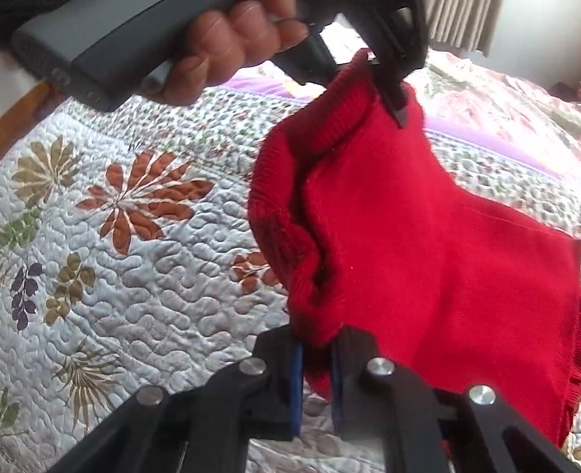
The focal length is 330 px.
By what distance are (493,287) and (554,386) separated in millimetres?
140

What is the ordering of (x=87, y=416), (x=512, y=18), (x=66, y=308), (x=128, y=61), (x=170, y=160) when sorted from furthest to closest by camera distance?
(x=512, y=18) → (x=170, y=160) → (x=66, y=308) → (x=87, y=416) → (x=128, y=61)

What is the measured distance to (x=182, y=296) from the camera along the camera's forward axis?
0.338m

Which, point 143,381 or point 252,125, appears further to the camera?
point 252,125

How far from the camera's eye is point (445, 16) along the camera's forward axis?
48.71 inches

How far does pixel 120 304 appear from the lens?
0.326m

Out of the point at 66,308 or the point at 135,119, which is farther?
the point at 135,119

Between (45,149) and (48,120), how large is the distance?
3.32 inches

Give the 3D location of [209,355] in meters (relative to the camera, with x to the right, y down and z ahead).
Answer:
(-0.081, 0.116, 0.301)

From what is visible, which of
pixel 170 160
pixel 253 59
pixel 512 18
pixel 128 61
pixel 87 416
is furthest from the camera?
pixel 512 18

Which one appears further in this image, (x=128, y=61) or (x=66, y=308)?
(x=66, y=308)

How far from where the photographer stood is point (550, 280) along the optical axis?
0.296 m

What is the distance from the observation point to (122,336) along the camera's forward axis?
0.309 m

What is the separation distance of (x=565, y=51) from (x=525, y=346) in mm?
1900

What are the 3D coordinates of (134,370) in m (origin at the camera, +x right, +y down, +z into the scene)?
(-0.163, 0.138, 0.292)

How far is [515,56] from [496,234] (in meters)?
1.700

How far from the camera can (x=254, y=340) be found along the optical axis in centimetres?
30.9

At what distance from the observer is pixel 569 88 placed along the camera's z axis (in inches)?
47.97

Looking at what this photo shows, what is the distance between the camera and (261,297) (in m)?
0.331

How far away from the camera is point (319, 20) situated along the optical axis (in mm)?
150

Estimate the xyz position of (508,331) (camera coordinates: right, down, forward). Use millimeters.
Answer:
(225, 103, 277)

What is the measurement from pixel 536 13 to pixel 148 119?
184.1cm

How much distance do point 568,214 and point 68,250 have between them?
0.659m
